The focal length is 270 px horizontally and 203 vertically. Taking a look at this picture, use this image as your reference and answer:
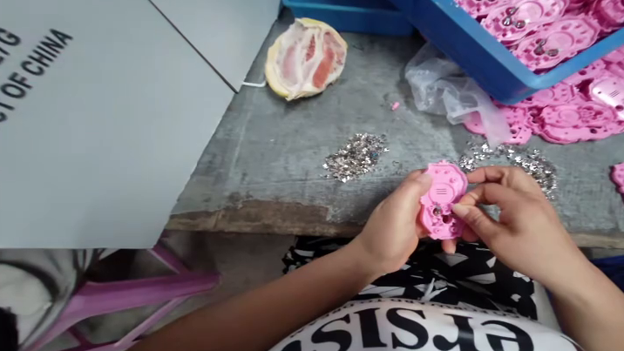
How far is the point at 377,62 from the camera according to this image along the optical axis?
42.5cm

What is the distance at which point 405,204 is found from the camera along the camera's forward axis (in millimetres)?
202

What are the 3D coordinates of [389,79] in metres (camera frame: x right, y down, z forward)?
(0.116, -0.190, 0.404)

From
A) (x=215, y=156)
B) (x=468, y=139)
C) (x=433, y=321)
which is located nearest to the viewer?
(x=433, y=321)

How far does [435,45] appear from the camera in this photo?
1.160 feet

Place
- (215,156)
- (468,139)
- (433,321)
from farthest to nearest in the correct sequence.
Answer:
(215,156) → (468,139) → (433,321)

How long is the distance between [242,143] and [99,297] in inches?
25.64

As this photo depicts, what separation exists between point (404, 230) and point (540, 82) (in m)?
0.252

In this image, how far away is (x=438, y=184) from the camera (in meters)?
0.243

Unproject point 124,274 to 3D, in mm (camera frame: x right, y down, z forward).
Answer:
(-613, 457, 1137)

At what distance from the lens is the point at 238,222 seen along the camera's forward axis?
1.176ft

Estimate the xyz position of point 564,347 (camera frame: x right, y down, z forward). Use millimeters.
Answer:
(166, 154, 138)

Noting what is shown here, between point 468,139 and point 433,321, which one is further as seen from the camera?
point 468,139

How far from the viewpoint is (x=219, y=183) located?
39.0 cm

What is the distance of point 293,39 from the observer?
408mm

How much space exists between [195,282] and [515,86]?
1.096 meters

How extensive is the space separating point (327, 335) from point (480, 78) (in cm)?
40.2

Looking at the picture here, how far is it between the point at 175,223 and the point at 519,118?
47.3 cm

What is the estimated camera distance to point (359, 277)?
0.215 meters

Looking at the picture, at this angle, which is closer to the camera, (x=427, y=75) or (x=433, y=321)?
(x=433, y=321)

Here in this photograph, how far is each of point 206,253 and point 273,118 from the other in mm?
887

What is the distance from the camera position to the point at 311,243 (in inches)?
17.27
